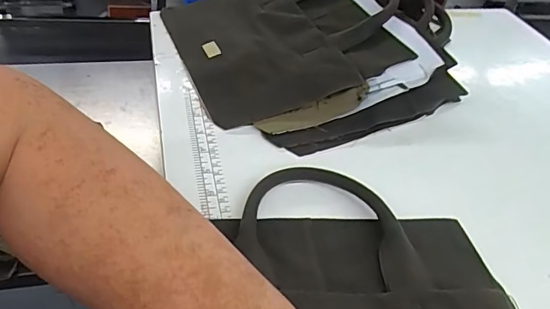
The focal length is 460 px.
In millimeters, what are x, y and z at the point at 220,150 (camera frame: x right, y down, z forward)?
(-50, -4, 411)

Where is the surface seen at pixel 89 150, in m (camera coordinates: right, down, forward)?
(-0.100, -0.002, 0.239)

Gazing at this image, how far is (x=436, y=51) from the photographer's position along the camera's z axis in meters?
0.488

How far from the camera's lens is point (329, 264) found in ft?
1.089

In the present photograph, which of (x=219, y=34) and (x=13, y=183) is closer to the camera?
(x=13, y=183)

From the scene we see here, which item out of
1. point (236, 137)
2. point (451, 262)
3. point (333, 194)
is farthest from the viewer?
point (236, 137)

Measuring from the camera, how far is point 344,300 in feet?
1.020

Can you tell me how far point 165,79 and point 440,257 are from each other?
1.073 feet

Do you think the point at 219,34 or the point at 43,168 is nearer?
the point at 43,168

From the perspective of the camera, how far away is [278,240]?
33.9 centimetres

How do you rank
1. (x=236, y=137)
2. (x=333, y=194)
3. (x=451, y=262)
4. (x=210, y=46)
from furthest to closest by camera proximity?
(x=210, y=46) > (x=236, y=137) > (x=333, y=194) > (x=451, y=262)

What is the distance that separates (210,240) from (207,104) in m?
0.224

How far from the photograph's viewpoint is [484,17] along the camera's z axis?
71.5 centimetres

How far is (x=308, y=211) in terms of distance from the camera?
36.7cm

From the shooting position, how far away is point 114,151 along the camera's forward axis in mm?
248

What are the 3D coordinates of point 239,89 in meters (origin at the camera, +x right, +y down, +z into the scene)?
(-0.036, -0.065, 0.452)

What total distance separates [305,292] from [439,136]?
0.796ft

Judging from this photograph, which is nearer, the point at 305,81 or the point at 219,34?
the point at 305,81

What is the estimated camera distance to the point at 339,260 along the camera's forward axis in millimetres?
335

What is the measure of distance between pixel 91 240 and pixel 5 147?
0.065 metres

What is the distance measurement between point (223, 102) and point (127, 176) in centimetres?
21.4

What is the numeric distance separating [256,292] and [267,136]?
203 mm

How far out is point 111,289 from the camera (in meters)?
0.226
